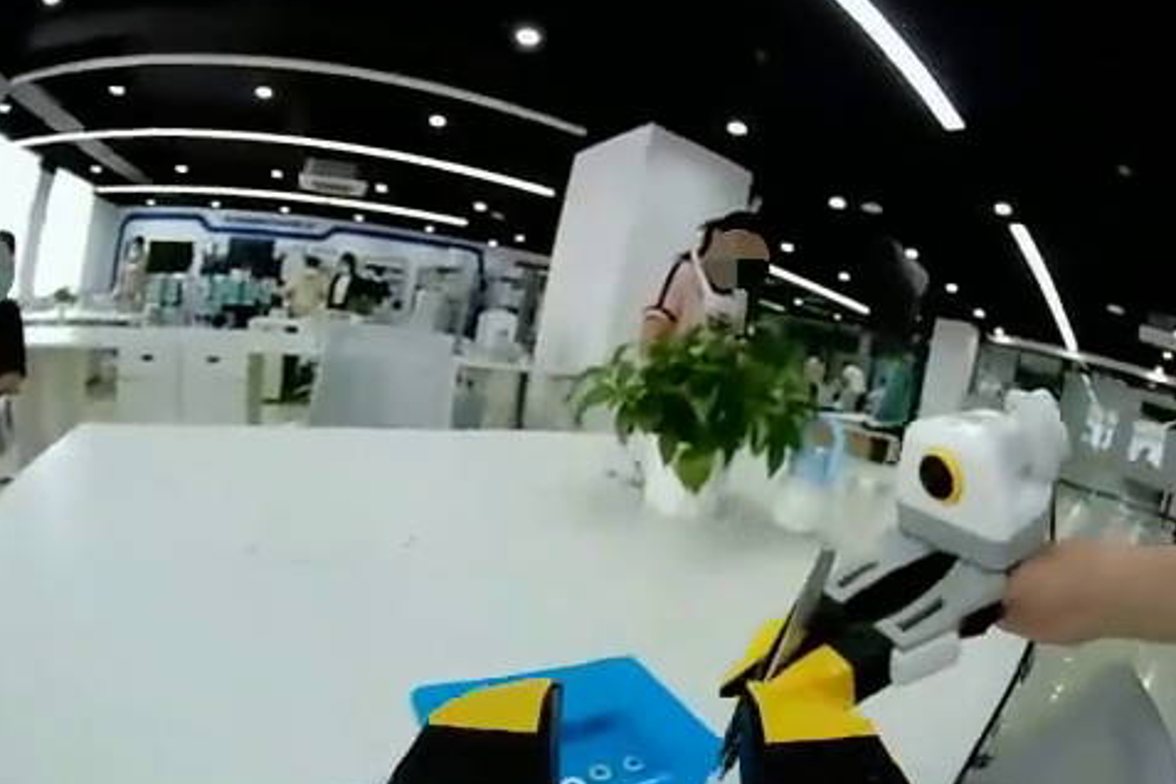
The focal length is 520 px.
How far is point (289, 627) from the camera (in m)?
0.356
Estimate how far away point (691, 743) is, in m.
0.302
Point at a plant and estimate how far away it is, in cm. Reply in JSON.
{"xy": [716, 393], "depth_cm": 75.6}
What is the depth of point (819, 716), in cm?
8.6
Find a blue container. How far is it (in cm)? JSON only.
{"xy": [639, 758], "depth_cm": 32.3}
